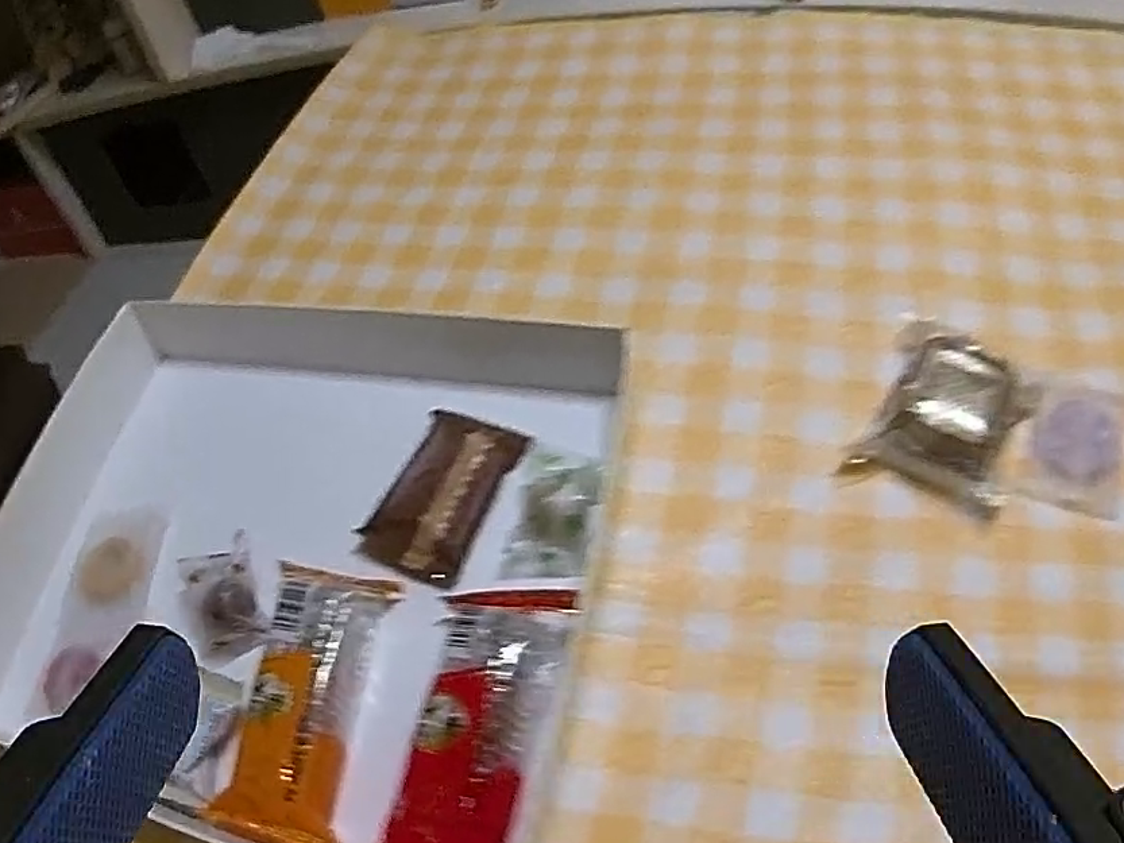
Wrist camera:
Query: If the robot pushed the red packet at column 505, row 641 sideways toward the orange packet at column 319, row 660, would it push to the left or right, as seen by the camera?
Result: left
Query: With the photo rotated by one half turn, is the red packet at column 505, row 641 to the left or right of the orange packet at column 319, row 660?
Result: left
